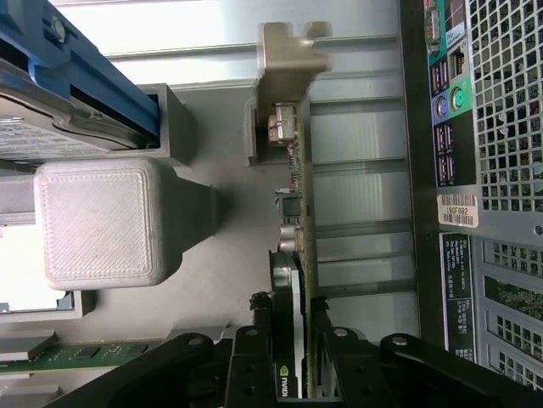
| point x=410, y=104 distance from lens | 7.8 inches |
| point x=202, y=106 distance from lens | 8.3 inches |
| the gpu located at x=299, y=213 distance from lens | 5.5 inches |
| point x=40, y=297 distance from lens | 7.7 inches |
